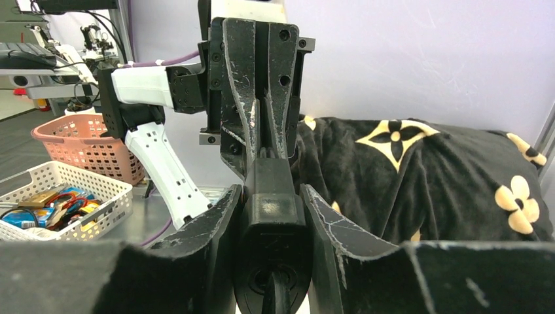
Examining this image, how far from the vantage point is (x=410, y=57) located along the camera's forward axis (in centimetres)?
64.1

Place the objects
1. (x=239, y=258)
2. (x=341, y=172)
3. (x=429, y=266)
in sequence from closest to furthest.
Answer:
(x=429, y=266) → (x=239, y=258) → (x=341, y=172)

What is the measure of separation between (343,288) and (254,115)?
0.414ft

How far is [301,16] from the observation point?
0.627 m

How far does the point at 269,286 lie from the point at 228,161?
0.405 feet

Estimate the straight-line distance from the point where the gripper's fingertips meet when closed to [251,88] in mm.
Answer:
71

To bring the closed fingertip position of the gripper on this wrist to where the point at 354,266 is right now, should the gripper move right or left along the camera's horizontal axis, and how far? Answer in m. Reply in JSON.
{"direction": "right", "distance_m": 0.016}

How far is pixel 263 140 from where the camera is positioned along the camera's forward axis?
6.73 inches

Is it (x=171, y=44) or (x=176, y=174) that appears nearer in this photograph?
(x=176, y=174)

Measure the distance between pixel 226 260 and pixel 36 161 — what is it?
3.342 meters

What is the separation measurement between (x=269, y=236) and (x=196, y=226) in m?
0.024

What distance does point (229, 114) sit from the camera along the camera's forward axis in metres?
0.206

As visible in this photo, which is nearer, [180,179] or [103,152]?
[180,179]

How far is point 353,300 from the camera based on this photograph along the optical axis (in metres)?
0.061

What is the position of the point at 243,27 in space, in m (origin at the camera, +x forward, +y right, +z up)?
(0.186, -0.022, 0.087)

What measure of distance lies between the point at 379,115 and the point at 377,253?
69.7 centimetres

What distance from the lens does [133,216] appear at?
0.707 m

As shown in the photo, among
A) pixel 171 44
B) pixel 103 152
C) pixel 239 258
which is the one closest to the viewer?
pixel 239 258

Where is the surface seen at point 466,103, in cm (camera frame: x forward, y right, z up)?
(67.2, 45.5, 13.2)

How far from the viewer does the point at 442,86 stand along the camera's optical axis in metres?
0.661

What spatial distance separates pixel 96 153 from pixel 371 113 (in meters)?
0.729

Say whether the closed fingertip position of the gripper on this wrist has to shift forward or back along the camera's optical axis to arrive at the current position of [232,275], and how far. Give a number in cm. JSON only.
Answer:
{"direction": "back", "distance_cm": 4.3}

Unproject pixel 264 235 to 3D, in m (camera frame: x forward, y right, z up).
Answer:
(0.093, -0.004, -0.026)

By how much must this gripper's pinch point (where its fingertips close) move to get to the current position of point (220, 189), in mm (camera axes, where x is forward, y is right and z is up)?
(689, -164, -76)

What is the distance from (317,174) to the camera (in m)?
0.523

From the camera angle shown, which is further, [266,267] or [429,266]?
[266,267]

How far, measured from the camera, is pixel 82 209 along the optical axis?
26.63 inches
